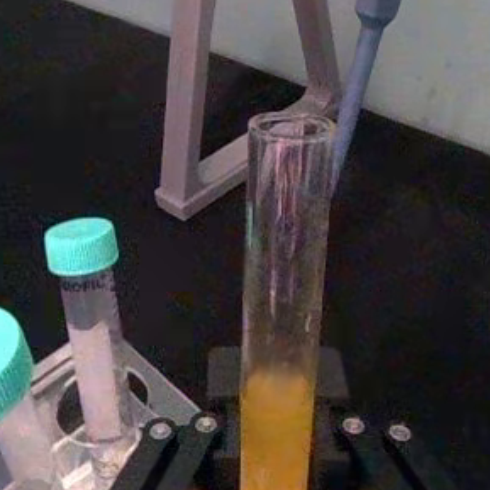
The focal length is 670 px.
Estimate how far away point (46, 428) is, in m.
0.206
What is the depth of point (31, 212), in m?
0.412
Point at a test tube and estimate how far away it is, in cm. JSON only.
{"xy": [290, 146], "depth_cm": 11.3}
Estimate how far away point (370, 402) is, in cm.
29.0
